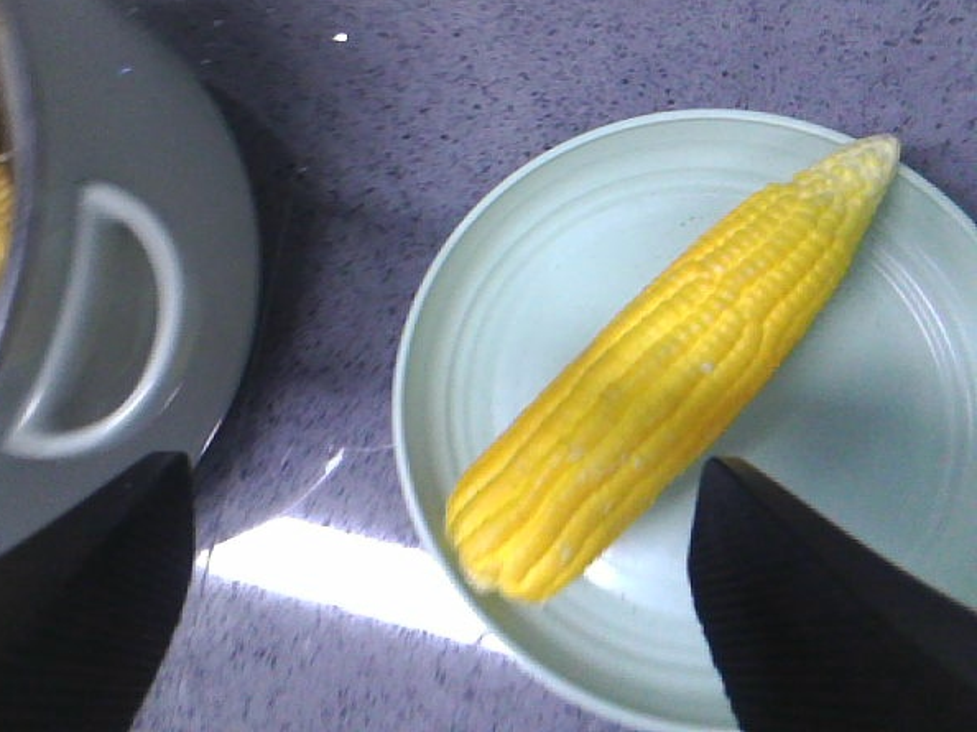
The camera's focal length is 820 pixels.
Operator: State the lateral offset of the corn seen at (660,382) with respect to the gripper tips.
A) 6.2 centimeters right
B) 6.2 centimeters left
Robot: A
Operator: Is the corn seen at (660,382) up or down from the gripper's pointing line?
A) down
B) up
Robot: A
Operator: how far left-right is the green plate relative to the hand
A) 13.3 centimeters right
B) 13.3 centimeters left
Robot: A
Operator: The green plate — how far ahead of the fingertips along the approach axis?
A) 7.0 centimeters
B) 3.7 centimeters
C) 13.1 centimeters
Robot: C
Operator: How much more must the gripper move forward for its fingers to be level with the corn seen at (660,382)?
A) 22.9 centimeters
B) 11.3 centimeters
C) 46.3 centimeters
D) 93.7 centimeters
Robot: B
